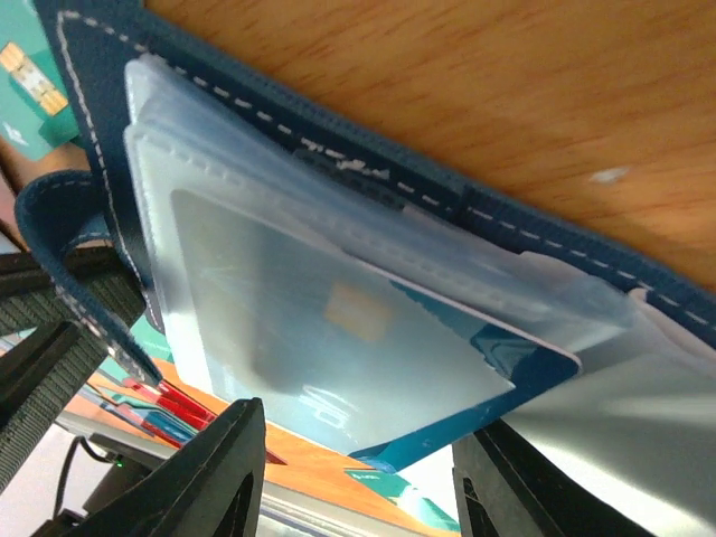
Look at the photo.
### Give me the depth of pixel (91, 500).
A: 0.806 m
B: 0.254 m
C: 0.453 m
C

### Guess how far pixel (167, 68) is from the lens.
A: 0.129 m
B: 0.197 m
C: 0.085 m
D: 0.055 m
D

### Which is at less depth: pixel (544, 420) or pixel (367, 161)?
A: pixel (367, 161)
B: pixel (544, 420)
A

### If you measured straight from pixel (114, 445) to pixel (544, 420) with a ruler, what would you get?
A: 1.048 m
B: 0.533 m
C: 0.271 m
B

